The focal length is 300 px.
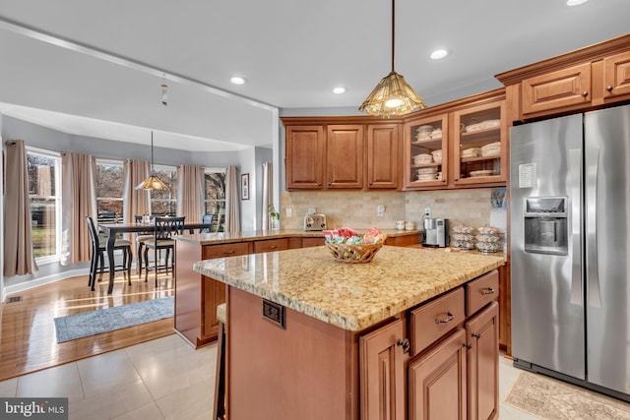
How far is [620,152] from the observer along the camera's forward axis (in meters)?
1.81

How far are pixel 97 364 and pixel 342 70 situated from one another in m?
3.19

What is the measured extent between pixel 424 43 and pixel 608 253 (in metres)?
1.89

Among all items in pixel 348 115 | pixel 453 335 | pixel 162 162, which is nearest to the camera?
pixel 453 335

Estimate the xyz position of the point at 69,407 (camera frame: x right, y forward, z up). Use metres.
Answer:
(-1.50, 1.81, -1.21)

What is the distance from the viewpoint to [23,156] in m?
4.16

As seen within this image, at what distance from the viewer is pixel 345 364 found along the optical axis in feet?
2.63

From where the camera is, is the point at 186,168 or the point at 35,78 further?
the point at 186,168

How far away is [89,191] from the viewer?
534 cm

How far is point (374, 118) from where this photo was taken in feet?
11.2

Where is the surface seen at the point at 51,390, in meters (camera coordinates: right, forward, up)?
(-1.74, 1.96, -1.20)

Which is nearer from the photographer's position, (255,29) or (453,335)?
(453,335)

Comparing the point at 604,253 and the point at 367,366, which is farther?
the point at 604,253

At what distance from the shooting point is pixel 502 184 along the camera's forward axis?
8.61 feet

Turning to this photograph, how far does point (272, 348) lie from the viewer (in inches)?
41.1

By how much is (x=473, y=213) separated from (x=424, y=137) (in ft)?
3.14

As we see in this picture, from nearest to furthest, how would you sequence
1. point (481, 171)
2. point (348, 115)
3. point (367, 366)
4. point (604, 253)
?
point (367, 366), point (604, 253), point (481, 171), point (348, 115)

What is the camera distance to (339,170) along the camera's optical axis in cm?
347

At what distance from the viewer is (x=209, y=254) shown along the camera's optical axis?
2498mm

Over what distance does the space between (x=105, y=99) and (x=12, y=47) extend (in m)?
1.13

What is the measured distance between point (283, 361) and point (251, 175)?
6017 mm

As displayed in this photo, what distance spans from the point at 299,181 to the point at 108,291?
312 cm

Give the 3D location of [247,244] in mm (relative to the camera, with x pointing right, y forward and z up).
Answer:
(-634, 2787, -324)
